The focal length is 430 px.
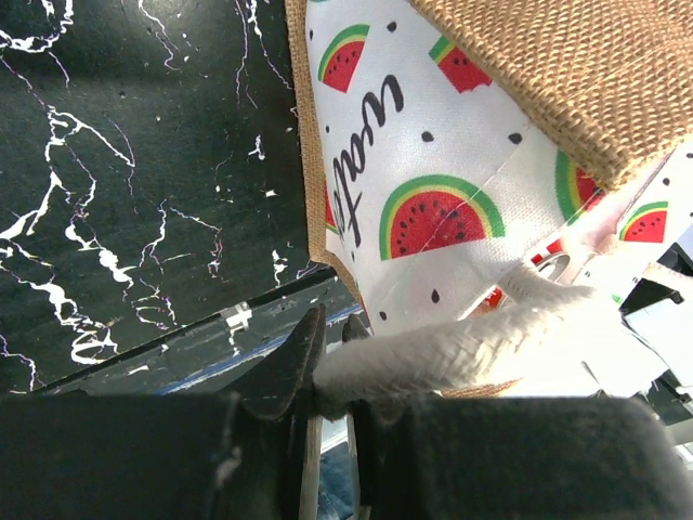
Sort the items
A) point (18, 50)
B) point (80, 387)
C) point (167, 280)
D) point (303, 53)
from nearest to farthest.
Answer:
1. point (18, 50)
2. point (303, 53)
3. point (167, 280)
4. point (80, 387)

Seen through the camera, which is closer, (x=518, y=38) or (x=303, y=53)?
(x=518, y=38)

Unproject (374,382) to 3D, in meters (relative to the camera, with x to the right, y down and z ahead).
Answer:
(0.006, 0.022, 0.078)

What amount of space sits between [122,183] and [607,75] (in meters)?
0.197

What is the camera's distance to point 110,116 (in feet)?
0.579

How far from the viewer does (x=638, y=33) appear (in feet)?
0.381

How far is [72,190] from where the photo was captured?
19.0 cm

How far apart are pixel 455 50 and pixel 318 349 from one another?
3.76 inches

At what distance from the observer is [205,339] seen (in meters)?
0.337

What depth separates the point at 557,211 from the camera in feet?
0.365

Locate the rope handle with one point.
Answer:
[454,349]

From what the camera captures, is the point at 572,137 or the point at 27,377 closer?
the point at 572,137

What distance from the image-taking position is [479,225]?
0.124 meters

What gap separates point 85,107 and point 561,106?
0.172 meters

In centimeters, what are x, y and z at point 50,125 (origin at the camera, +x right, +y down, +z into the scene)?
(-11.5, -5.5, 16.7)

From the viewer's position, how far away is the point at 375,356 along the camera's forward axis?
0.079 m

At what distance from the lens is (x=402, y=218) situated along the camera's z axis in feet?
0.477

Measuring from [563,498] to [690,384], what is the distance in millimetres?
512
